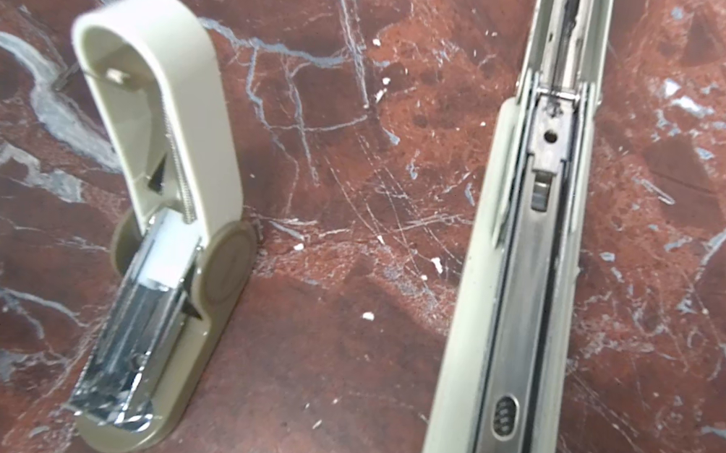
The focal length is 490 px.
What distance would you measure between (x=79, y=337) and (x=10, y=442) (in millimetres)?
31

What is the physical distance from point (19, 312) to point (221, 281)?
6.8 centimetres

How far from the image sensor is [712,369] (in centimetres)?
12.9

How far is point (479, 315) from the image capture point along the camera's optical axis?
0.456ft

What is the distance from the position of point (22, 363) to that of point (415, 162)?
0.13 meters

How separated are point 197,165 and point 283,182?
0.05 meters

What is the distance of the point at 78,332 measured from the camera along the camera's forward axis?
16.9cm

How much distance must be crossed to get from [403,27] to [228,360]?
0.12 metres

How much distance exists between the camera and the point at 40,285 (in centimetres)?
17.6

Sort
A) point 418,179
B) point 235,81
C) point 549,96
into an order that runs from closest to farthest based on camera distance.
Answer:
point 549,96 → point 418,179 → point 235,81

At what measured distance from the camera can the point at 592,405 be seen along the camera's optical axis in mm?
134

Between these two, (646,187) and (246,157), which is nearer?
(646,187)

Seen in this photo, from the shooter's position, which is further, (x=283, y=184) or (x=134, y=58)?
(x=283, y=184)

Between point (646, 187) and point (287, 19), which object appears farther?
point (287, 19)

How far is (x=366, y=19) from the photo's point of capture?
0.18 metres

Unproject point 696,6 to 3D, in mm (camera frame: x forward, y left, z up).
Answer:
(161, -125, 78)

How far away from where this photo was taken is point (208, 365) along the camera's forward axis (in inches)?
6.24

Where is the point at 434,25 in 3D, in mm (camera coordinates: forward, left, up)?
(178, -27, 70)

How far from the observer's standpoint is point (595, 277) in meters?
0.14

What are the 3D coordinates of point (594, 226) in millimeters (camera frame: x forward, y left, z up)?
(147, -75, 0)

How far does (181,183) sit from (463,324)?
0.274 feet

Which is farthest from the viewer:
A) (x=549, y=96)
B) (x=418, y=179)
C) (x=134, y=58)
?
(x=418, y=179)

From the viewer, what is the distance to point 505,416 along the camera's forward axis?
108mm
